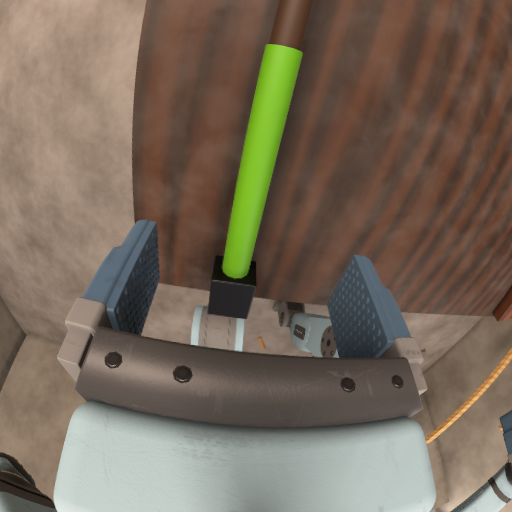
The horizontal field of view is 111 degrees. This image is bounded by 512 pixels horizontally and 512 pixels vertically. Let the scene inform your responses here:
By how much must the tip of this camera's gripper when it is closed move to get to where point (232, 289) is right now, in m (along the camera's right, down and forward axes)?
(-0.024, 0.031, 0.157)

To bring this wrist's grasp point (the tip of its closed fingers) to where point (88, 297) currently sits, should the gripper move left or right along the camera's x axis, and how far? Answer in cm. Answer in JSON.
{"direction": "left", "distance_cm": 5.3}

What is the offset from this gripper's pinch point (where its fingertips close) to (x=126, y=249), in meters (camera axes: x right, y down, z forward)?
(-0.048, -0.008, -0.037)

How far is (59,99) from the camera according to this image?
0.60m

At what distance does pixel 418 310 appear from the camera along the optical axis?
397 millimetres

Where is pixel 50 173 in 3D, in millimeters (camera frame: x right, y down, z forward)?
(-787, -316, 762)

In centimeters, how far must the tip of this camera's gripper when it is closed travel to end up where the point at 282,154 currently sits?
15.0

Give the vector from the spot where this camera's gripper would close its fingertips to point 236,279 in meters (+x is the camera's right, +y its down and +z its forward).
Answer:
(-0.020, 0.020, 0.156)

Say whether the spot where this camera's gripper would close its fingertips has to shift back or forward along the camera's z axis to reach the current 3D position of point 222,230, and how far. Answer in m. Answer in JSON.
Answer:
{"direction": "forward", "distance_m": 0.162}

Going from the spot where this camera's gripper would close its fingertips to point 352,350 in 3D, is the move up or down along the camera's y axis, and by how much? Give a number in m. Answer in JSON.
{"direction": "down", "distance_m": 0.037}

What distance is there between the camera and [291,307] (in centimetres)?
115.2

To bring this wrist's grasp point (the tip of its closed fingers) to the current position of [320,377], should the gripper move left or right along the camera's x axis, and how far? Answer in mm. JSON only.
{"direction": "right", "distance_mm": 19}

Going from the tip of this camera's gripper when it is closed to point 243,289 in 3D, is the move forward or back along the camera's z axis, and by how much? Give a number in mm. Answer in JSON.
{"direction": "forward", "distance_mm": 157}

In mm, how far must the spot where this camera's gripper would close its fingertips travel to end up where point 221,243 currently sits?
178

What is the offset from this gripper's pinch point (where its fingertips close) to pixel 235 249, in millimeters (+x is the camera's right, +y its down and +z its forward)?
(-19, -12, 135)

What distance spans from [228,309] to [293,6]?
1.017 ft

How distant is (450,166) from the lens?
23.4 centimetres

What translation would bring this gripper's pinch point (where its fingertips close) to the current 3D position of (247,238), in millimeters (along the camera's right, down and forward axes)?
(-7, -23, 126)
